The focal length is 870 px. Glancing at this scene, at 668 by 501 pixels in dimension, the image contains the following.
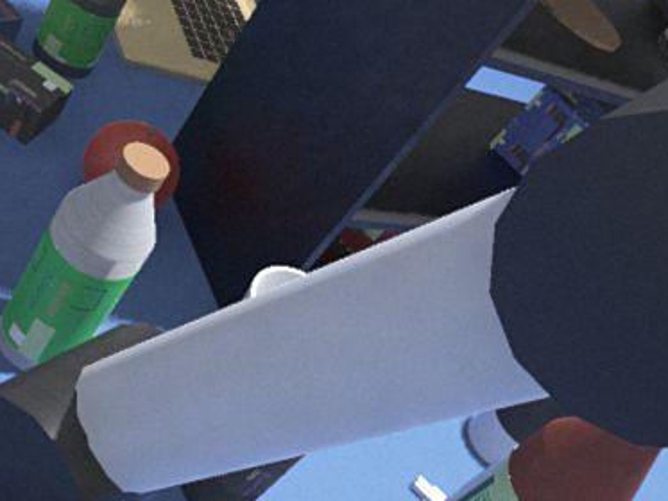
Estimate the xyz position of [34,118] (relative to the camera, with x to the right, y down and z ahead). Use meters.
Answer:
(-0.259, -0.114, 0.747)

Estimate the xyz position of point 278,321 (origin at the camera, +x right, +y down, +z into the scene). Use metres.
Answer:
(-0.022, 0.028, 0.342)

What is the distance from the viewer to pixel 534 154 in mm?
881

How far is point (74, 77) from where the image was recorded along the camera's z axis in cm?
86.7

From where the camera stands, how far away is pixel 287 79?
0.712 metres

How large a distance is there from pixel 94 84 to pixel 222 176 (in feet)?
0.678

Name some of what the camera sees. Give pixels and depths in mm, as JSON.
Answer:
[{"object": "bottle", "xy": [85, 260], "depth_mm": 542}, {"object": "coaster", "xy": [581, 15], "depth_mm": 751}]

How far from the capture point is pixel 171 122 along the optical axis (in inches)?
35.97

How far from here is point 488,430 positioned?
83.6 cm

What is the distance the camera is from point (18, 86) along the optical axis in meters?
0.747

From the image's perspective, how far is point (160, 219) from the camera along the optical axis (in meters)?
0.804

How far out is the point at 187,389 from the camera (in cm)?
36.8
